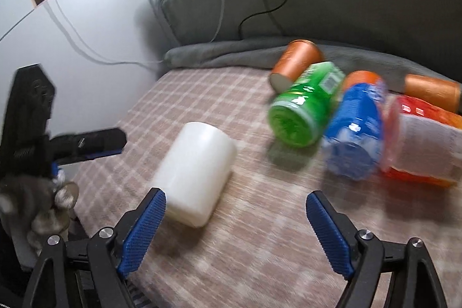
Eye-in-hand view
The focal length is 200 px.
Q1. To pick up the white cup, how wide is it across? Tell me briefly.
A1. Close to 6.8 cm.

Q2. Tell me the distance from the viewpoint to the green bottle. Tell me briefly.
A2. That's 20.7 cm.

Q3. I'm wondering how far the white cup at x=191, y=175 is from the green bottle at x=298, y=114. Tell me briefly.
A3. Looks like 12.5 cm.

